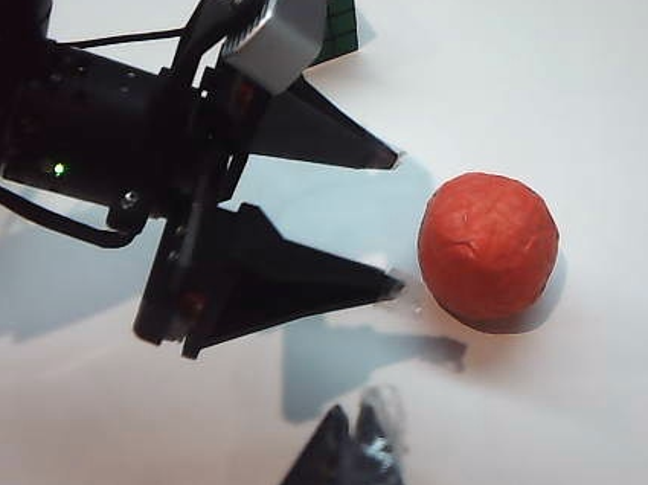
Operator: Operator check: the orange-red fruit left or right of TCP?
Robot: Right, as far as I can tell.
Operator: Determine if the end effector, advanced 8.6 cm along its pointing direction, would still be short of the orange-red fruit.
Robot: Yep.
